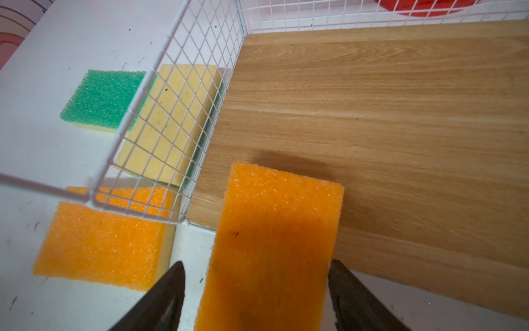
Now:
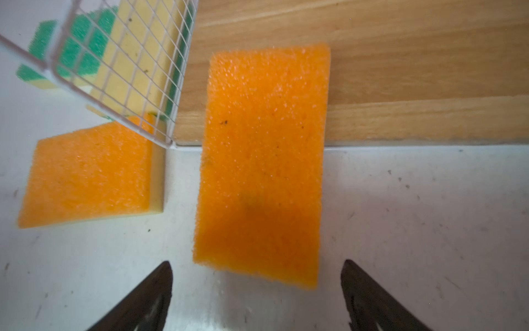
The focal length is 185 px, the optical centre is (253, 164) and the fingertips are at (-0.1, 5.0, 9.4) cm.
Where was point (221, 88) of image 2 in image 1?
[238, 199]
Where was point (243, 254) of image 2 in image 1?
out of view
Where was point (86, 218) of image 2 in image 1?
[94, 281]
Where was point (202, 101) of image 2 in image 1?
[219, 186]
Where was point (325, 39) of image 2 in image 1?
[341, 152]
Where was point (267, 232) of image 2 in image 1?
out of view
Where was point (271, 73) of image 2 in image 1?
[286, 199]
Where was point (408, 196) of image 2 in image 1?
out of view
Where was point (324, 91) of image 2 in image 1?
[333, 232]
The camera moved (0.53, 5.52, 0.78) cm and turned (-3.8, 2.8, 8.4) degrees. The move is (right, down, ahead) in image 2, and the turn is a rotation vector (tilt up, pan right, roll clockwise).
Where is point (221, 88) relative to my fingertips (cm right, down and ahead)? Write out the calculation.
Match in image 1: (238, 199)
Lens distortion: small
Corrected for the turn = (238, 199) rotated by (3.8, -2.8, -8.4) degrees = (233, 189)
Parallax in y = 189 - 88 = 101 px
Pixels from centre = 189 - 164 = 25 px
Depth = (focal length * move down - pixels from centre * move ahead) / parallax = (185 * 5.52 - 25 * 0.78) / 101 = (1021.2 - 19.5) / 101 = 1001.7 / 101 = 9.9 cm
Right of the camera ~ -1.7 cm
Down from the camera ~ -3.8 cm
From the fingertips = (right, down, depth) - fingertips = (-1.7, -3.8, 9.9) - (-0.1, 5.0, 9.4) = (-1.6, -8.8, 0.5) cm
If I closed now, would that point be between the fingertips? no
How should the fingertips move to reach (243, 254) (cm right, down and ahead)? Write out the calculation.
Match in image 1: out of view, so can't triangulate
Depth by eye ~ 9.7 cm
Right of the camera ~ -0.5 cm
Down from the camera ~ 4.4 cm
From the fingertips = (right, down, depth) - fingertips = (-0.5, 4.4, 9.7) - (-0.1, 5.0, 9.4) = (-0.4, -0.6, 0.3) cm
If I closed now, would that point be between the fingertips? maybe
